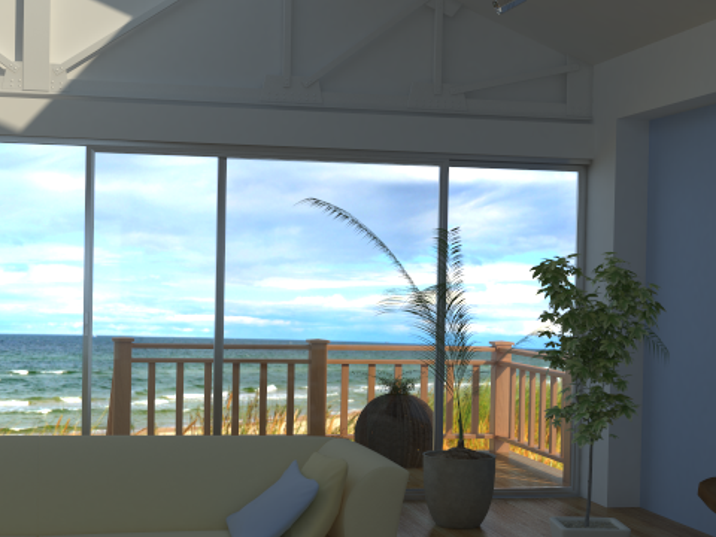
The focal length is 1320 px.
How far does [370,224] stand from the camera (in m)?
7.57

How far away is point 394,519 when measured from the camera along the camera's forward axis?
173 inches

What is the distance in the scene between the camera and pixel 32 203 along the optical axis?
13560 millimetres

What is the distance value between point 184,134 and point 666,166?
8.71 feet

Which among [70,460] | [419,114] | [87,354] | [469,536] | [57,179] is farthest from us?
[57,179]

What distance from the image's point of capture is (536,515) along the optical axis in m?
7.20

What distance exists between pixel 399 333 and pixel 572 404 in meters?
1.96

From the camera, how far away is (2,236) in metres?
13.5

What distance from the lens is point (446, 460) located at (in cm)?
669

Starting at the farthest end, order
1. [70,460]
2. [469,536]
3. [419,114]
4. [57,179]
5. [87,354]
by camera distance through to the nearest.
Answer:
[57,179] → [419,114] → [87,354] → [469,536] → [70,460]

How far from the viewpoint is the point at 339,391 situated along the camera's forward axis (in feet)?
24.7

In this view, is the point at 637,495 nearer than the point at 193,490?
No

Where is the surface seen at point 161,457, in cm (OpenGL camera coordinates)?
(-73, -70, -490)

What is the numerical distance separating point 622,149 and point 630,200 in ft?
0.95

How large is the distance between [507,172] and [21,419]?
7.48 meters

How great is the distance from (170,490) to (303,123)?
308cm

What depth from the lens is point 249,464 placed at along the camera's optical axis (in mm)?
4949

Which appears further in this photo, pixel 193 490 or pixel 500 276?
pixel 500 276

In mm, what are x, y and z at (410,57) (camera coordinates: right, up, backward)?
(303, 1212, -7661)

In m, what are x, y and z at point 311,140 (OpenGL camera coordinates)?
(-0.26, 0.71, -7.42)

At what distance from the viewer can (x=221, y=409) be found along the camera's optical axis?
7.38 metres

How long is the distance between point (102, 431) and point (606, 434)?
284 centimetres

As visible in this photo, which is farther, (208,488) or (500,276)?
(500,276)
